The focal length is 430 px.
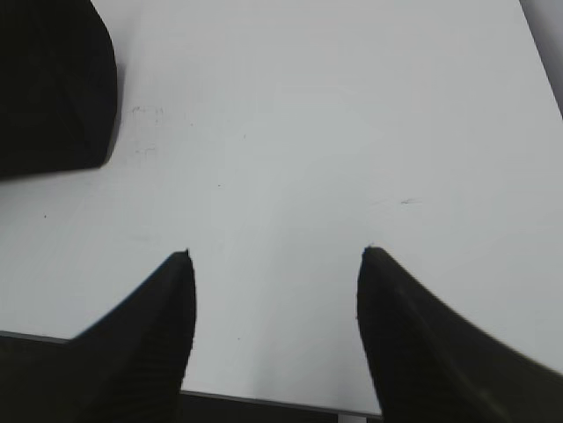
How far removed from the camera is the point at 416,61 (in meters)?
0.485

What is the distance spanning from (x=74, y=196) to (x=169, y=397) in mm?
325

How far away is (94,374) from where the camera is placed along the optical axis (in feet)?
0.218

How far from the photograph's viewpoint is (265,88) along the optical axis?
1.495 ft

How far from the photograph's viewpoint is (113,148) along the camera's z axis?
1.338 feet

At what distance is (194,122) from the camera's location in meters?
0.428

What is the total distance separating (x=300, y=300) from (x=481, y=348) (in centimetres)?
26.2

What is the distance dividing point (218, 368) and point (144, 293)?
231 millimetres

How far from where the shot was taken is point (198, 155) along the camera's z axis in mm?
405

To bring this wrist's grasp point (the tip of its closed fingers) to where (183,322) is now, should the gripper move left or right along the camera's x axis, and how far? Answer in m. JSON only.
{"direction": "left", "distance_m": 0.023}

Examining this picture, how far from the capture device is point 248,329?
1.039 ft

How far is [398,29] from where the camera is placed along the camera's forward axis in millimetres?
515

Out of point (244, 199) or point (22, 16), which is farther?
point (244, 199)

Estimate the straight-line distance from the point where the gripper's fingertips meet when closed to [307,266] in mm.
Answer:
227

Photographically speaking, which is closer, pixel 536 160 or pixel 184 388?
pixel 184 388

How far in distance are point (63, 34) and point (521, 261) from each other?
1.325ft

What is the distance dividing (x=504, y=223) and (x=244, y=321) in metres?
0.234

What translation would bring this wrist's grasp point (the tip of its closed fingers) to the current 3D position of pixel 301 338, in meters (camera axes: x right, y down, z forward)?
(0.014, 0.078, 0.192)

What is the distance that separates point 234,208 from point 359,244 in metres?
0.111

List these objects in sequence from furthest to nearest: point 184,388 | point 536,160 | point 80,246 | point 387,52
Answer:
point 387,52, point 536,160, point 80,246, point 184,388

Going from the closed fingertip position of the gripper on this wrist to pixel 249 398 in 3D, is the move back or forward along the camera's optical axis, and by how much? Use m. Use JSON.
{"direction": "forward", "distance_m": 0.171}

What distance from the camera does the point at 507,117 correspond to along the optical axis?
440 millimetres

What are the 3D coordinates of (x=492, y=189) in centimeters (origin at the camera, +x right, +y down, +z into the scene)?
(18.7, -0.6, 39.0)

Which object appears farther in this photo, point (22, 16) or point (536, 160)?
point (536, 160)

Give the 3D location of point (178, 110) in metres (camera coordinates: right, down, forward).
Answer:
(-0.106, -0.086, 0.436)

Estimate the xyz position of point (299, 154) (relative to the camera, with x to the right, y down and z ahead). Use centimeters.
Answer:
(1.5, -3.9, 40.8)

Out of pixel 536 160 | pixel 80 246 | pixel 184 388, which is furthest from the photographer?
pixel 536 160
